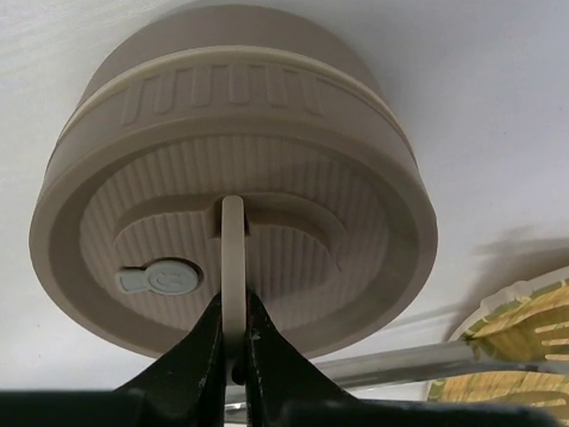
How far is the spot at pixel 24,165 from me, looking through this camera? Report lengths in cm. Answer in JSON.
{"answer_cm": 17.4}
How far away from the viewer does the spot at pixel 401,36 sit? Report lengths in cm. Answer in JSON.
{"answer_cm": 15.2}
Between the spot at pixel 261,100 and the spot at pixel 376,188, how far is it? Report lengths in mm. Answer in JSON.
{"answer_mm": 38}
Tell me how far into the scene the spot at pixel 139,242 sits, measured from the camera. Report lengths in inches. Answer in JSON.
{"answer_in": 4.9}
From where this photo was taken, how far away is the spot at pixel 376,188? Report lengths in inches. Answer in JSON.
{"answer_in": 4.7}
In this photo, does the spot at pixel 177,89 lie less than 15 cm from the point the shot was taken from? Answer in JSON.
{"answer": true}
